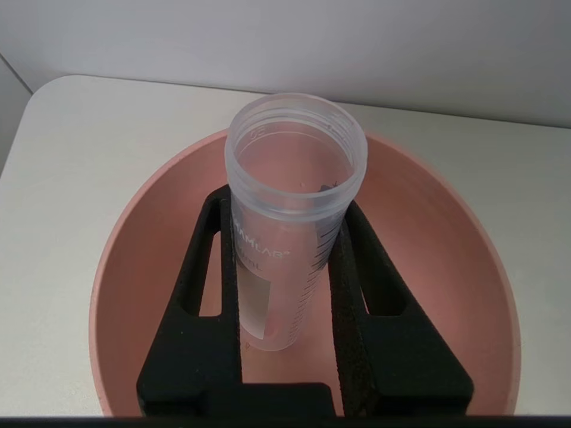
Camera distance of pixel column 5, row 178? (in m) 0.215 metres
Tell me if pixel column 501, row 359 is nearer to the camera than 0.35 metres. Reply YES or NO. YES
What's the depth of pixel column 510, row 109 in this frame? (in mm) 258 millimetres
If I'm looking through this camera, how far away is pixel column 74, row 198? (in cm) 21.7 centimetres
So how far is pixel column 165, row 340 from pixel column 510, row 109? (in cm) 26.5 centimetres
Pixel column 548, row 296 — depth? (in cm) 23.1 centimetres
